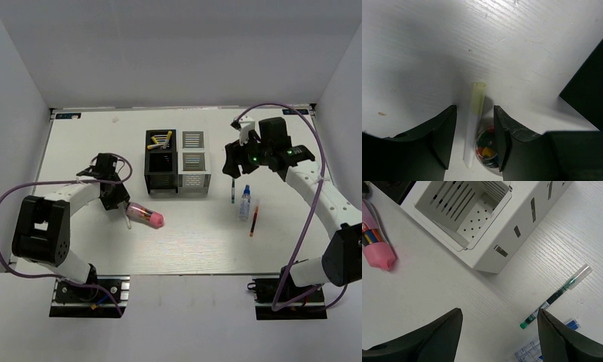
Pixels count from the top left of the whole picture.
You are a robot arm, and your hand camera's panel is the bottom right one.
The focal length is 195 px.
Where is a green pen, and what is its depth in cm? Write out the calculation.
Position in the image: (556, 295)
Opposite edges: (521, 328), (589, 266)
Size in pixels = sqrt((589 - 521)**2 + (328 - 266)**2) = 92 px
Real size ~ 14.4 cm
Distance = focal length * real size / size in pixels = 195 * 14.4 / 92 = 30.5 cm
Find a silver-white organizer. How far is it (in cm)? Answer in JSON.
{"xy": [497, 224], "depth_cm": 19.0}
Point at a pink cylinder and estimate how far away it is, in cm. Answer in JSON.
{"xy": [372, 234], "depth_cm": 32.5}
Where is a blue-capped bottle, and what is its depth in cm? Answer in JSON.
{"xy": [523, 357], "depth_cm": 29.5}
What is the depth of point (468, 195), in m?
0.27
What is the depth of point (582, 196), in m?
0.29
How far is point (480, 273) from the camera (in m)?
0.33
